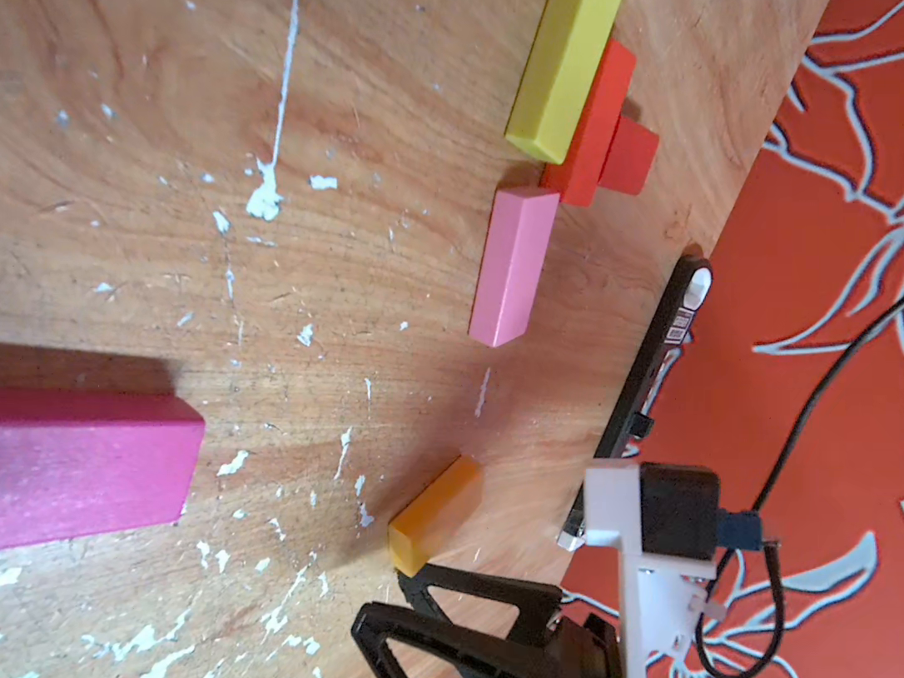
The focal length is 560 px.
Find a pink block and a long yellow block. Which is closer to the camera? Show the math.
Pink block: at (25, 465), depth ~ 11.2 cm
Long yellow block: at (546, 121), depth ~ 20.6 cm
Depths: 11.2 < 20.6
Closer to the camera: pink block
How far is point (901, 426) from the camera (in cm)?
53.1
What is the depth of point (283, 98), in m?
0.138
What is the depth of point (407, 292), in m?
0.208
